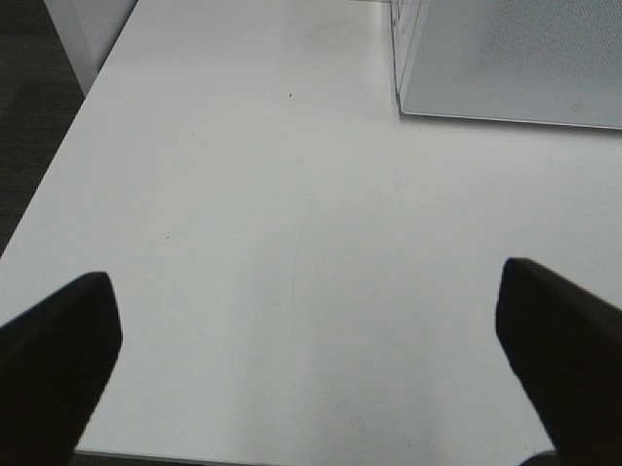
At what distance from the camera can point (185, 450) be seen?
1.154 feet

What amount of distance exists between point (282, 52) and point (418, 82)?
211 millimetres

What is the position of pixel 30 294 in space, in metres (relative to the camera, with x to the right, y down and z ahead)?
(-0.237, 0.052, 0.414)

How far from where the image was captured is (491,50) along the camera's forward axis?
1.511 feet

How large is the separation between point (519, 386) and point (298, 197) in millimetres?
254

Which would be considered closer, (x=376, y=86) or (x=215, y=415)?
(x=215, y=415)

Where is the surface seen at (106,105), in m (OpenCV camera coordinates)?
(-0.234, -0.147, 0.551)

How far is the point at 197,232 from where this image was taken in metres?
0.46

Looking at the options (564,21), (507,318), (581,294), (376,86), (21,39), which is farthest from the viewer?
(21,39)

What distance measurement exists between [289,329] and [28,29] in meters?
2.11

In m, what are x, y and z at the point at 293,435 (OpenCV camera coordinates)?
(-0.013, 0.147, 0.360)

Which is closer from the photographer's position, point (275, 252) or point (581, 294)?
point (581, 294)

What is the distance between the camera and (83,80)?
1.958ft

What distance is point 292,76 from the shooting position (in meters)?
0.59

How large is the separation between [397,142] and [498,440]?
308mm

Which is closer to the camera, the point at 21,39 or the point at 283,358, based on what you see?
the point at 283,358

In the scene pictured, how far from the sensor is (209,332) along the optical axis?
0.40m

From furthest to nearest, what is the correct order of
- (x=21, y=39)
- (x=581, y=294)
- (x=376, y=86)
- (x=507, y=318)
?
(x=21, y=39) > (x=376, y=86) > (x=507, y=318) > (x=581, y=294)

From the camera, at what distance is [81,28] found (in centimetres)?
53.4

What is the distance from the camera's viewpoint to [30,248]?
43.9 cm

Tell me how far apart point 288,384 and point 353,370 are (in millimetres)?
53

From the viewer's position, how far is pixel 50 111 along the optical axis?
1666mm

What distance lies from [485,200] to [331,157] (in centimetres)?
16.5
